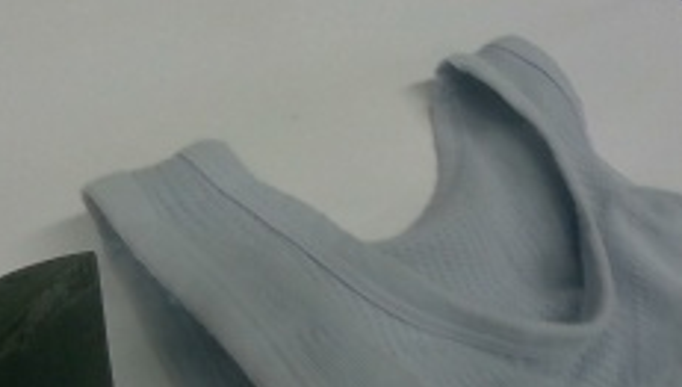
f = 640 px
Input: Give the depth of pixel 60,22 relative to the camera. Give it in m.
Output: 0.280 meters.
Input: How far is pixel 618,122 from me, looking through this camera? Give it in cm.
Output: 32.7 centimeters.
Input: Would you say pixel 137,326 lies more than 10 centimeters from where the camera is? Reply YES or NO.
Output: YES.
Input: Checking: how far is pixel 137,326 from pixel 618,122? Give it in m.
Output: 0.254 meters.
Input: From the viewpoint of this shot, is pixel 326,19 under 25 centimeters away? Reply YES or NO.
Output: NO.
